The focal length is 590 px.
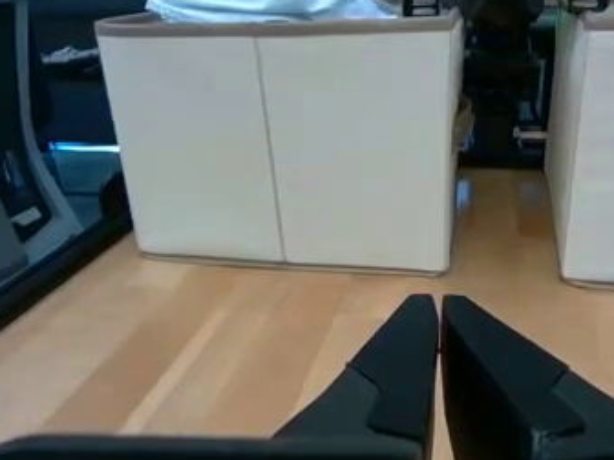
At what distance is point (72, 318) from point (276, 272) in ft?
0.53

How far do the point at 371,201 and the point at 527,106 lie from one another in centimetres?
37.8

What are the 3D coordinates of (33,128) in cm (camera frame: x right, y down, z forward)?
(-66.9, -25.1, 152.6)

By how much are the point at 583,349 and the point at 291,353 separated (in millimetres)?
196

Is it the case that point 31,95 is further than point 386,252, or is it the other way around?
point 31,95

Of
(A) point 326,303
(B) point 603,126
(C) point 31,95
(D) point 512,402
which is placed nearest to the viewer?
(D) point 512,402

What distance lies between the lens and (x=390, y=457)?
0.116 ft

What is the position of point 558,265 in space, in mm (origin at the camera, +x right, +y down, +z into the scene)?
(213, 30, 483)

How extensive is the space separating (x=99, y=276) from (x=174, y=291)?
7.9cm

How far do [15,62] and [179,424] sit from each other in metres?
1.32

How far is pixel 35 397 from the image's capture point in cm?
38.9

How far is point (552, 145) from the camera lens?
603mm

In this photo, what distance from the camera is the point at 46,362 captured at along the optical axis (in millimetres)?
423

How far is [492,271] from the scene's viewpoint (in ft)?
1.58

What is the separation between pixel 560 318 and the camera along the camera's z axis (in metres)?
0.41

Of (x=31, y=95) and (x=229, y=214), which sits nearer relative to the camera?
(x=229, y=214)

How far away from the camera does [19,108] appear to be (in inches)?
57.80

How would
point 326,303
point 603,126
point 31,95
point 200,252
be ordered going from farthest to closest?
1. point 31,95
2. point 200,252
3. point 326,303
4. point 603,126

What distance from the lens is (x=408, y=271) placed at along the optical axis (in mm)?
494

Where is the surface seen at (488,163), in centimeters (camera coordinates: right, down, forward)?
(23.2, -8.5, 73.1)

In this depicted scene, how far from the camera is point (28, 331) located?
1.515 ft

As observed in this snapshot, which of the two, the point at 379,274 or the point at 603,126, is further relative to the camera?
the point at 379,274

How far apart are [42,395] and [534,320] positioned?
332 millimetres
